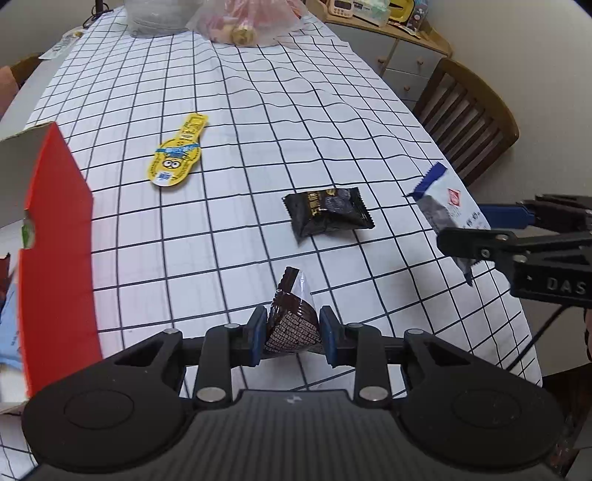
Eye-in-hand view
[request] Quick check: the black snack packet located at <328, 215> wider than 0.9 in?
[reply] yep
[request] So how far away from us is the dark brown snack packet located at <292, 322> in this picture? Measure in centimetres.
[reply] Its depth is about 13.1 cm.
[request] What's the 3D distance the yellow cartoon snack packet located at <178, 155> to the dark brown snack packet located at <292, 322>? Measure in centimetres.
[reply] Just about 22.7 cm.
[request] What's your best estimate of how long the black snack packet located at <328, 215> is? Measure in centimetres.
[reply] About 7.2 cm, I think.
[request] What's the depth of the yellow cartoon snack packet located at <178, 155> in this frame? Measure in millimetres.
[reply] Around 267 mm.
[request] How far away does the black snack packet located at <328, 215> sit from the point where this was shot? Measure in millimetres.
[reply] 244 mm from the camera.
